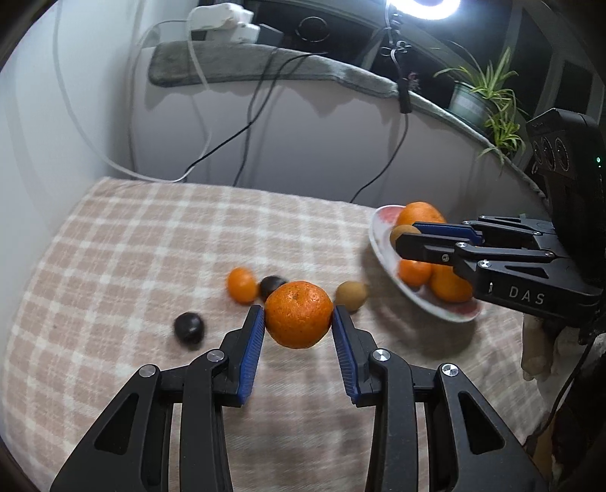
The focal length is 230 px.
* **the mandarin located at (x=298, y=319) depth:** 111 millimetres.
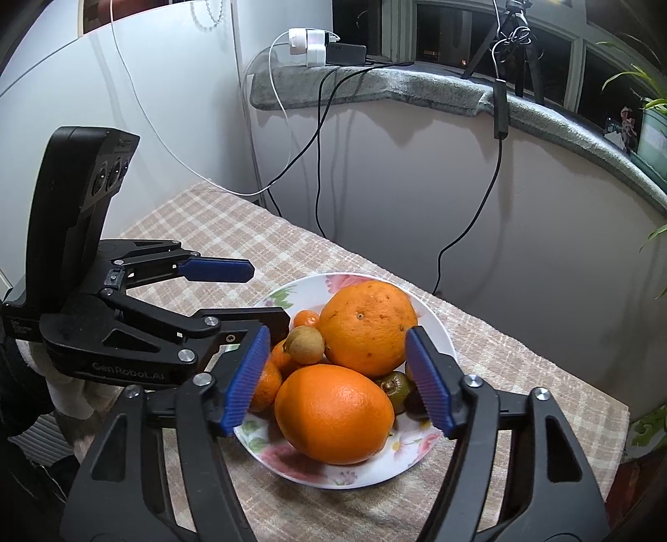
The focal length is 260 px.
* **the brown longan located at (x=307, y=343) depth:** 156 millimetres.
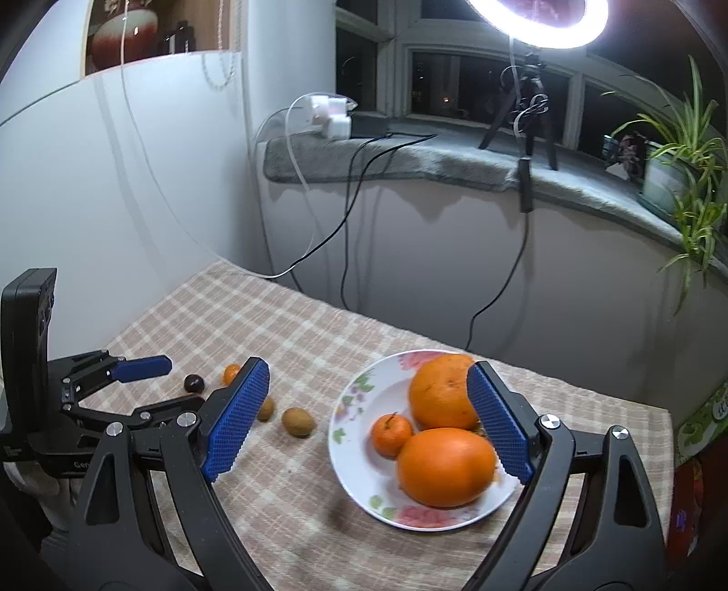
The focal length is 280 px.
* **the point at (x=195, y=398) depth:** 154 millimetres.
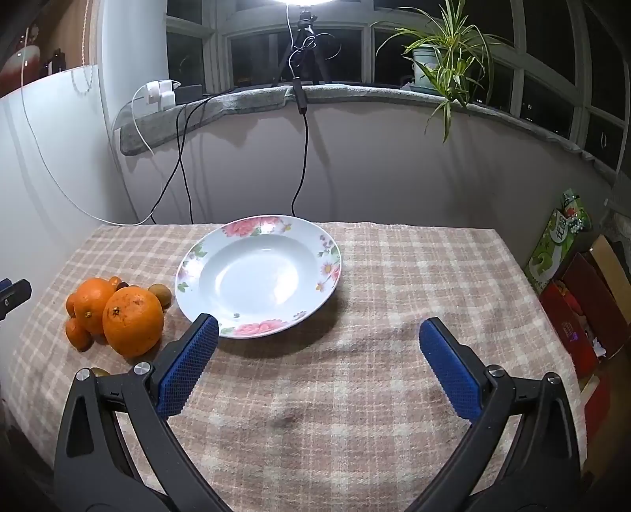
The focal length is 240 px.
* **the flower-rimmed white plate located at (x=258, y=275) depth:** 266 millimetres.
